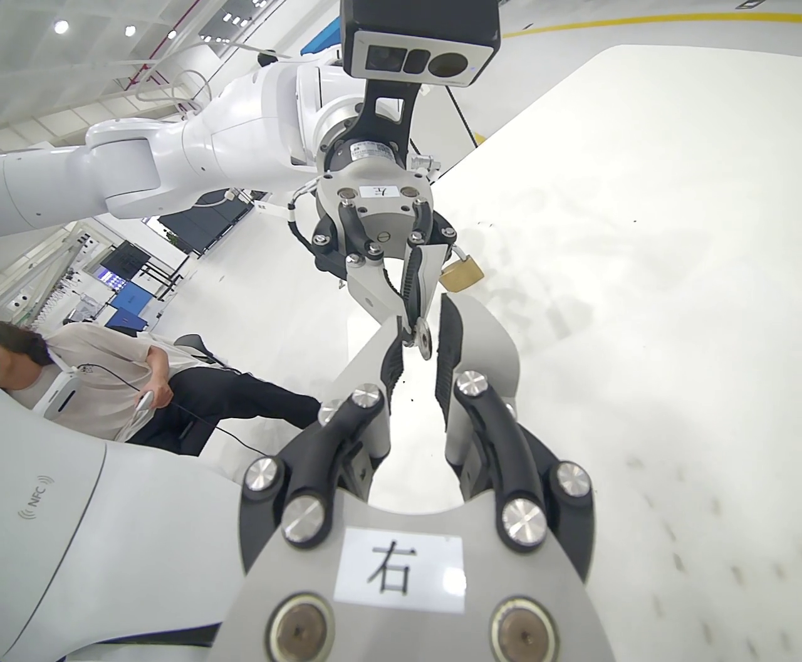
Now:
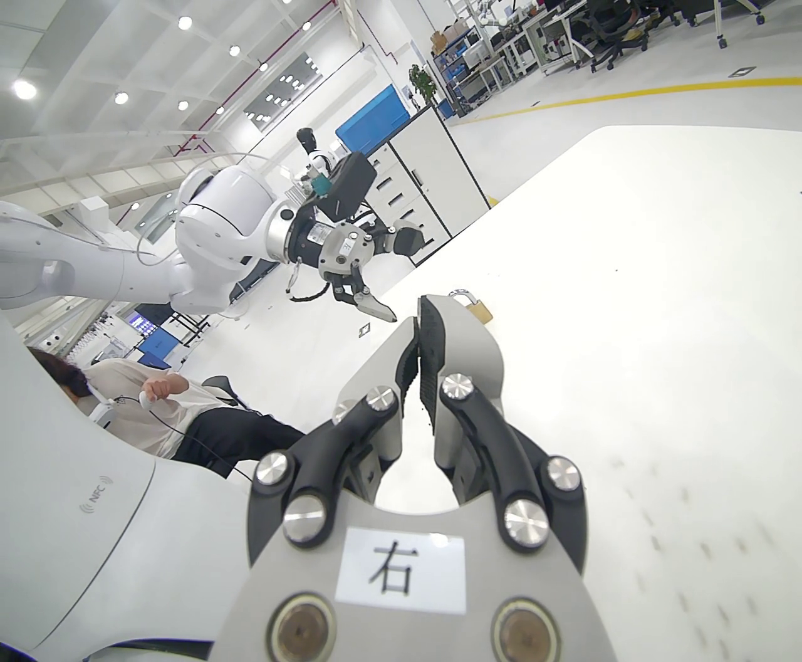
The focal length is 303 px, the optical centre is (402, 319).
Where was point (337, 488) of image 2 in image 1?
on the gripper
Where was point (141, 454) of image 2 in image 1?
[89, 441]
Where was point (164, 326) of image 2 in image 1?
[134, 280]
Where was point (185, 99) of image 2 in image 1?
[132, 24]
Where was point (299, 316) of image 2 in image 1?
[278, 265]
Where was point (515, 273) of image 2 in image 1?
[512, 222]
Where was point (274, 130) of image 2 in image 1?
[234, 55]
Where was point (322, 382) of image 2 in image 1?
[304, 335]
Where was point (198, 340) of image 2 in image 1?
[173, 293]
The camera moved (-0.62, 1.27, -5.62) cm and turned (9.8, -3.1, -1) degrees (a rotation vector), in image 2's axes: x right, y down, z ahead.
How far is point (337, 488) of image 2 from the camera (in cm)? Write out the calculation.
Same point in image 1: it moves with the camera, so can't triangulate
Depth by eye ≈ 6.6 cm
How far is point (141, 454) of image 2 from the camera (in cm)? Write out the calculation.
Same point in image 1: (89, 441)
Lens distortion: too large to triangulate
Depth by eye ≈ 34.2 cm
